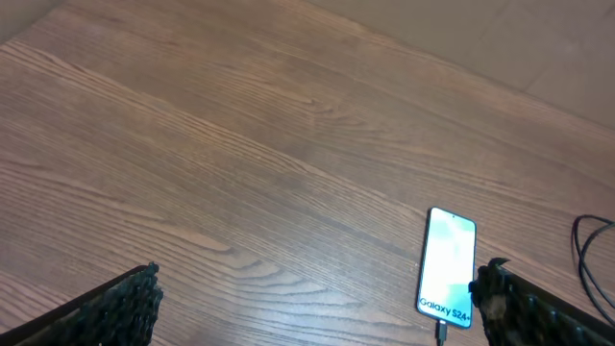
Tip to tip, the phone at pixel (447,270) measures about 15.4 centimetres.
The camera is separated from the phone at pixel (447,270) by 43.5 centimetres.
